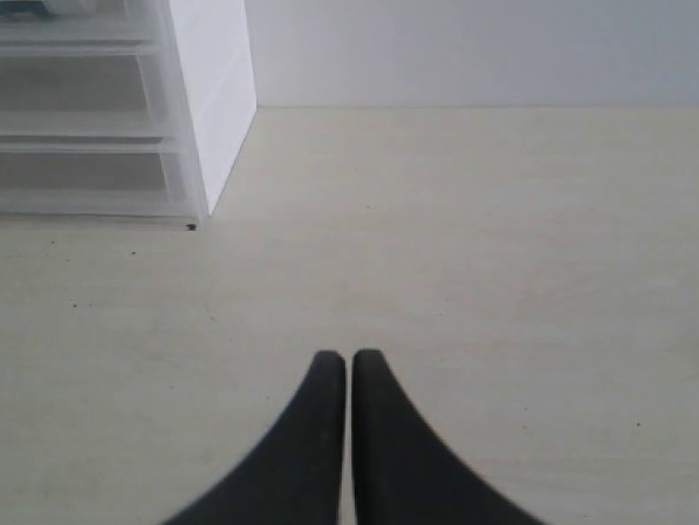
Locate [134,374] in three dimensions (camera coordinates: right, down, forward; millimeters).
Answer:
(-130, 67, 356)

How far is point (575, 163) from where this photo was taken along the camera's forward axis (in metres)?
0.550

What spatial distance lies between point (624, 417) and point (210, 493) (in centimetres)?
30.7

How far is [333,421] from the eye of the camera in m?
0.089

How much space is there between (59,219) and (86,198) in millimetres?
32

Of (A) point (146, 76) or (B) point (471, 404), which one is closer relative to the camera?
(B) point (471, 404)

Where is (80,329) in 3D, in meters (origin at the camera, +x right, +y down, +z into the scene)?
(-0.178, 0.044, 0.389)

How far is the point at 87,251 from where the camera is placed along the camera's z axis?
45.7 cm

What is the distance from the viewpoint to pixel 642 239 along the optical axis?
450 mm

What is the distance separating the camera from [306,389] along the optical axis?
0.098 meters

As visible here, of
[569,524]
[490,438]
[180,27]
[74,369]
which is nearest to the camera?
[569,524]

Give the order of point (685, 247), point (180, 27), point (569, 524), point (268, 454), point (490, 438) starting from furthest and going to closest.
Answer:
point (685, 247)
point (180, 27)
point (490, 438)
point (569, 524)
point (268, 454)

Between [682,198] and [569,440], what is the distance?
0.956 feet

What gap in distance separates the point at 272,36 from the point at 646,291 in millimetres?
450

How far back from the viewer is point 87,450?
1.038 ft

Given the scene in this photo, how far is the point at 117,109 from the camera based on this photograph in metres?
0.437

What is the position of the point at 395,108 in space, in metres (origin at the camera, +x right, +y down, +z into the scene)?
(0.053, -0.179, 0.664)

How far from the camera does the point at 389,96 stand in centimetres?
65.4

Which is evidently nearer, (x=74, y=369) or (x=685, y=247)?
(x=74, y=369)

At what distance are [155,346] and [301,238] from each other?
0.470ft

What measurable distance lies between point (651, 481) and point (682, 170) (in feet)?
1.144

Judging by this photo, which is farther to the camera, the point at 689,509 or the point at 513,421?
the point at 513,421

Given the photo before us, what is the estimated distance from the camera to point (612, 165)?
1.783ft
